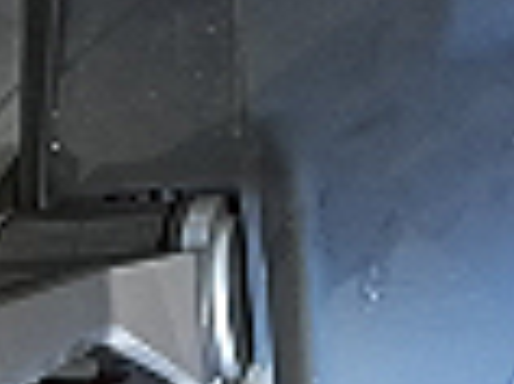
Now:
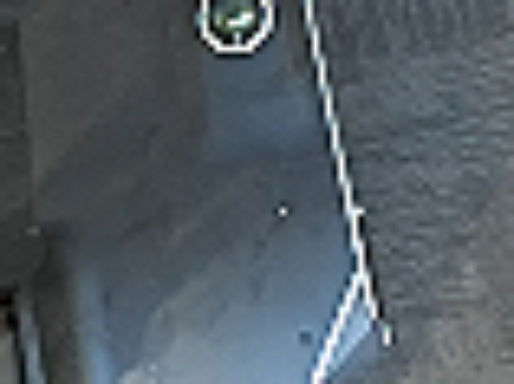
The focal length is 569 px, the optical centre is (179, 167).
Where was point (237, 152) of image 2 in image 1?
[485, 49]
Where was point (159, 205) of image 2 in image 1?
[389, 102]
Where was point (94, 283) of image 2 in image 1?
[311, 181]
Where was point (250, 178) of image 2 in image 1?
[500, 77]
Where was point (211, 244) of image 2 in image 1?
[449, 146]
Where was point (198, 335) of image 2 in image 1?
[429, 241]
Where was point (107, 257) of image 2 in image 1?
[327, 155]
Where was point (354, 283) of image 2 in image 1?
out of view
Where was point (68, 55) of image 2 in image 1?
out of view
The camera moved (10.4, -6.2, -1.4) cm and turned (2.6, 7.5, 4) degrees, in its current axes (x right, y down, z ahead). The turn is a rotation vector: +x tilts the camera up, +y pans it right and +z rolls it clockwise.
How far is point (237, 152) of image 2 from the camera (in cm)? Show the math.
In image 1: (485, 49)
Lens distortion: small
Corrected for the turn = (485, 49) rotated by (-2.6, -7.5, -4) degrees = (385, 65)
Disparity in x = 385 − 237 = 148 px
Pixels from centre = 385 − 179 = 206 px
Depth = (focal length × move right − pixels from centre × move ahead) / disparity = (569 × 10.4 − 206 × (-1.4)) / 148 = (5917.6 − (-288.4)) / 148 = 6206 / 148 = 41.9 cm
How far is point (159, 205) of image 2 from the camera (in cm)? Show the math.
In image 1: (389, 102)
Lens distortion: small
Corrected for the turn = (389, 102) rotated by (-2.6, -7.5, -4) degrees = (303, 119)
Disparity in x = 303 − 159 = 144 px
Pixels from centre = 303 − 179 = 124 px
Depth = (focal length × move right − pixels from centre × move ahead) / disparity = (569 × 10.4 − 124 × (-1.4)) / 144 = (5917.6 − (-173.6)) / 144 = 6091.2 / 144 = 42.3 cm
